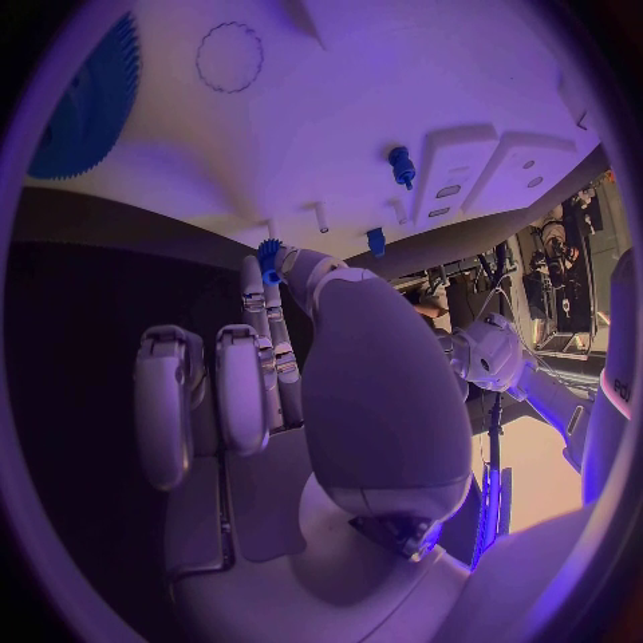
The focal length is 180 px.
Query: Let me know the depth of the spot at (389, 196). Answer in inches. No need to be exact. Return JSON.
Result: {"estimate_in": 6}
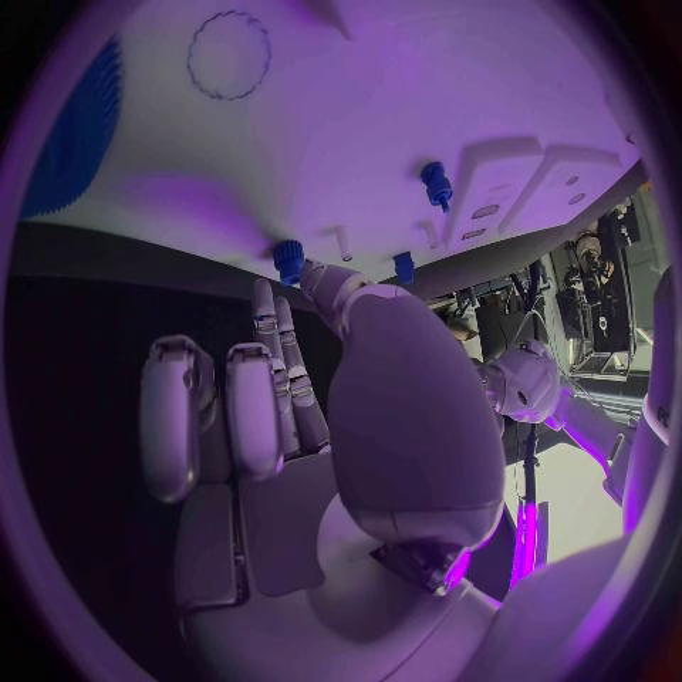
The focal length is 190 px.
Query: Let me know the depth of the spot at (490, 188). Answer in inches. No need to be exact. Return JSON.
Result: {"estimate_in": 3}
